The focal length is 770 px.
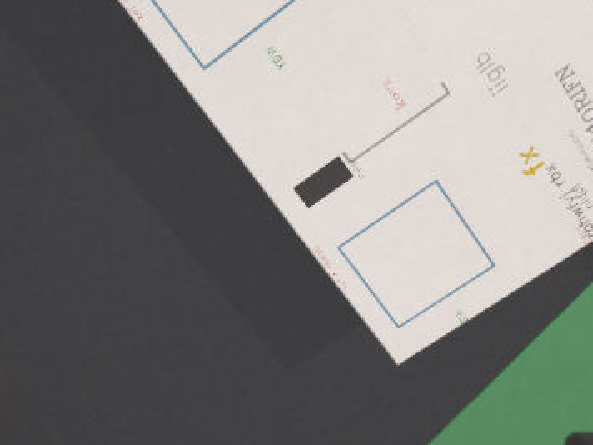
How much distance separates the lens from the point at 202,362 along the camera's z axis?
1.334ft

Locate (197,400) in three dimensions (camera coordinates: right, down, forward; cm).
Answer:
(-5.4, 9.7, 41.4)

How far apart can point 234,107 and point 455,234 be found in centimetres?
10.5

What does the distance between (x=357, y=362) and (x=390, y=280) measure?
0.319ft

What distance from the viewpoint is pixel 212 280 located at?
0.39m

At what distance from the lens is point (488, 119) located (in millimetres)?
306

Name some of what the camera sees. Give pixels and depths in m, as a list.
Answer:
- box (392, 59): 0.298 m

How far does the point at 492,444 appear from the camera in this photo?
4.328 ft

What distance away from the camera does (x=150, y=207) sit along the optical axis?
380 millimetres

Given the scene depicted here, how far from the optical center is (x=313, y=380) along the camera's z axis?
412 millimetres

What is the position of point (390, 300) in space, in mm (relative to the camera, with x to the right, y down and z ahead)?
(40, 33, 329)

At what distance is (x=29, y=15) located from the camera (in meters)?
0.35

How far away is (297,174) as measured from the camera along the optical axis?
31.1 centimetres
